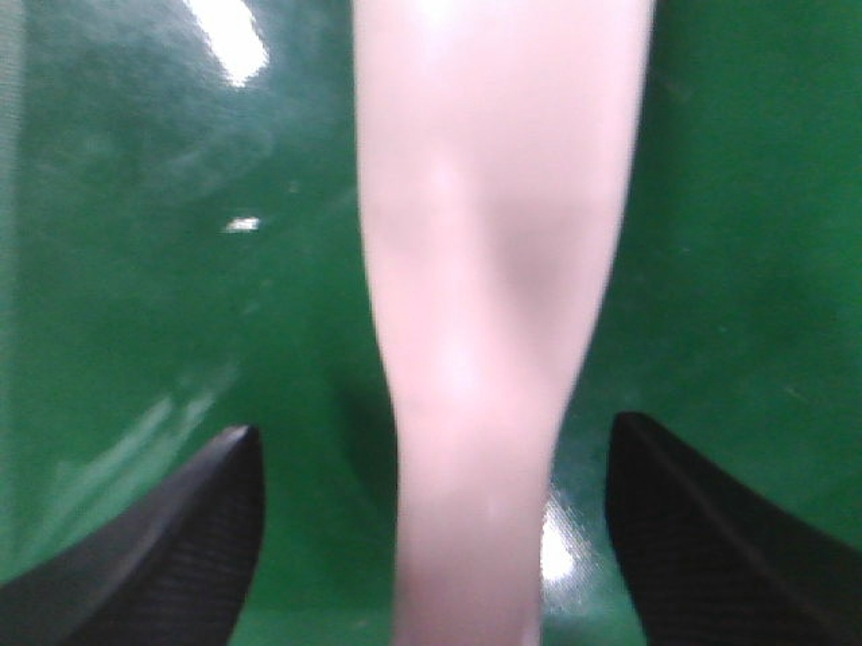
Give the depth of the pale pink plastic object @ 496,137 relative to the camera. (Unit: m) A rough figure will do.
It's roughly 0.09 metres from the lens.
